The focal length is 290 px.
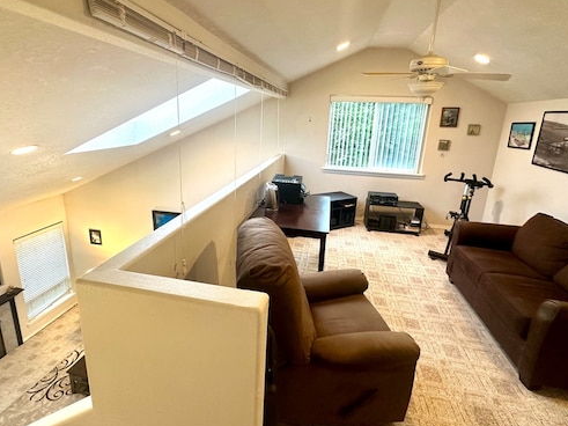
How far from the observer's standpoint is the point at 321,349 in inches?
60.0

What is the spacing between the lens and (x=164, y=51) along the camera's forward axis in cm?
125

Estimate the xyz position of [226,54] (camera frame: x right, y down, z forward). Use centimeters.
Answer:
(-40, -108, 190)

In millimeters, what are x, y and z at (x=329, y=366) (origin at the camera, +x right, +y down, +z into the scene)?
(212, 745, 1522)

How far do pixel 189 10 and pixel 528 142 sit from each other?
4.36 m

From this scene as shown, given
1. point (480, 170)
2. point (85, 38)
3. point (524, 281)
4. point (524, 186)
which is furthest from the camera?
point (480, 170)

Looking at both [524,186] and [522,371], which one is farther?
[524,186]

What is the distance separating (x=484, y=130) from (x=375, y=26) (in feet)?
8.50

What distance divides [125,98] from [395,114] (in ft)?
13.6

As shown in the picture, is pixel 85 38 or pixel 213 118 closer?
pixel 85 38

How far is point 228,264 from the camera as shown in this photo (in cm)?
248

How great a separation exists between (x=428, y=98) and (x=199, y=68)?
13.0 ft

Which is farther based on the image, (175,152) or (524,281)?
(175,152)

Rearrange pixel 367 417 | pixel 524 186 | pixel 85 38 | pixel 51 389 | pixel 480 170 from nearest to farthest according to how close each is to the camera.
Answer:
pixel 85 38
pixel 367 417
pixel 51 389
pixel 524 186
pixel 480 170

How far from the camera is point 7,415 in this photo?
2.99 metres

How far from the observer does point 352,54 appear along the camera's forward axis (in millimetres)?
4349

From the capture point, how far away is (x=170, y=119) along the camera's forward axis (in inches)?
126

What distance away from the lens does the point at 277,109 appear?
4.71m

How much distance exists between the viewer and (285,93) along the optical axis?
14.1ft

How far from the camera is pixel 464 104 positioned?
14.5ft

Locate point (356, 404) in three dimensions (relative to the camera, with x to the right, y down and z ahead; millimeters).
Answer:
(367, 981, 1626)

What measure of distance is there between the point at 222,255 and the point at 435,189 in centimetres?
390

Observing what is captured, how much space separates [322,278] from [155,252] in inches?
50.1
